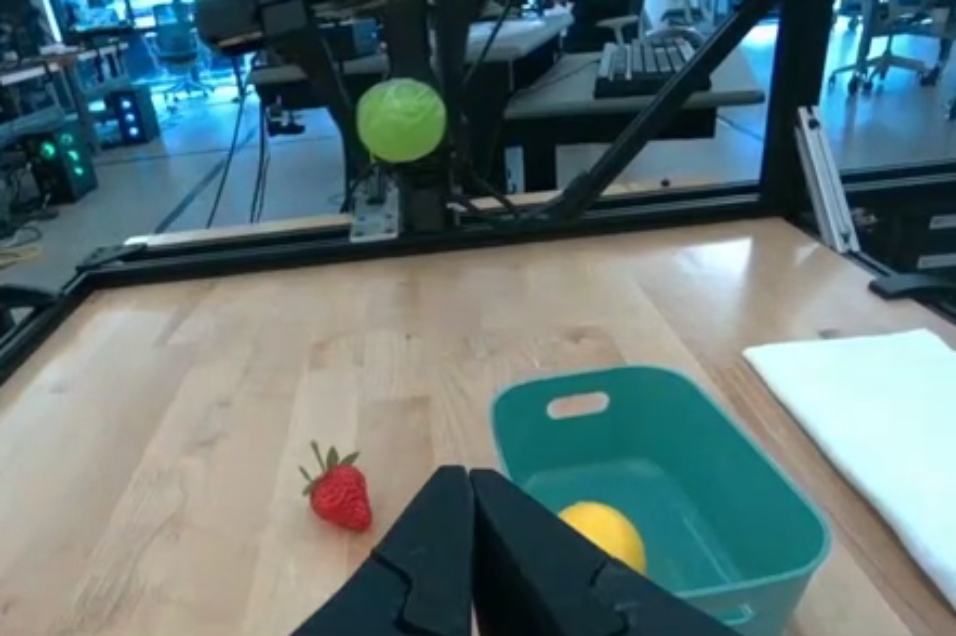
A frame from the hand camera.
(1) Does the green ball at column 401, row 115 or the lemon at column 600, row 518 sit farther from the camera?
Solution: The green ball.
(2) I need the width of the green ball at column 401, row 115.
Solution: 0.045 m.
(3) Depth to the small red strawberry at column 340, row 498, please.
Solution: 0.366 m.
